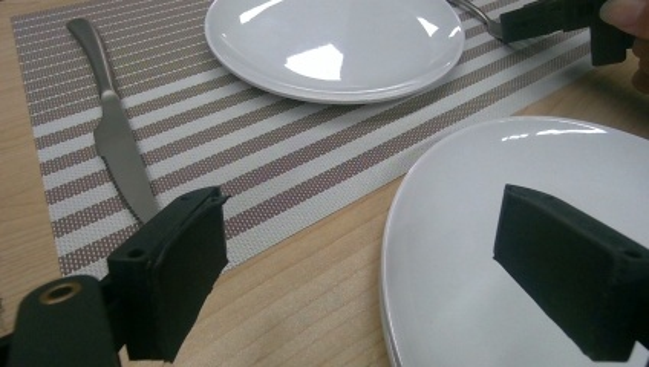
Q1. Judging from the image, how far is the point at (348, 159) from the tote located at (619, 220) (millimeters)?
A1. can't see any tote

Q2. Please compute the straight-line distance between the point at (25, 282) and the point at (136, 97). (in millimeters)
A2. 128 mm

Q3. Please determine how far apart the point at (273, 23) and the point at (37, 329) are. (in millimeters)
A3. 273 mm

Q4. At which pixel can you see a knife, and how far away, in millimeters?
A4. (115, 138), 196 mm

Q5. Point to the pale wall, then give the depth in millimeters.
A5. not found

